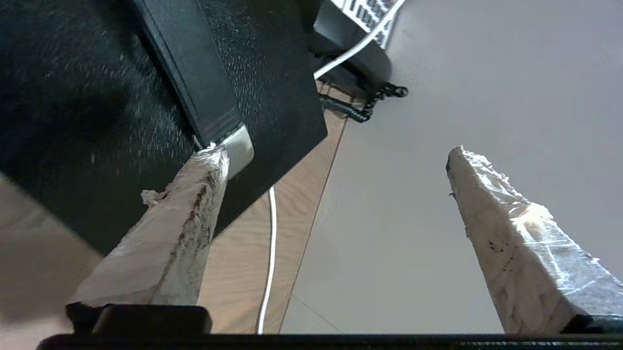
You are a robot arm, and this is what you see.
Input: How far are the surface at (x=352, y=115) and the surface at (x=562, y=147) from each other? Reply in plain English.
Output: Straight line: 0.257 meters.
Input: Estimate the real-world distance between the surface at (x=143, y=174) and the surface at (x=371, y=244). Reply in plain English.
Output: I get 0.391 meters.
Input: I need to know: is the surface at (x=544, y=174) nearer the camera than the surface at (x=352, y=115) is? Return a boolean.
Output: true
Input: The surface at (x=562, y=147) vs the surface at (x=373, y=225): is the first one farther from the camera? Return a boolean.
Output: false
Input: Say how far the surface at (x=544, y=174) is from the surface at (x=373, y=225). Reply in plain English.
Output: 0.226 meters
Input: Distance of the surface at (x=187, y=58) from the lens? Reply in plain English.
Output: About 0.125 meters from the camera.
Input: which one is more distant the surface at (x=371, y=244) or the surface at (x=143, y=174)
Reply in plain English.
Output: The surface at (x=371, y=244) is more distant.
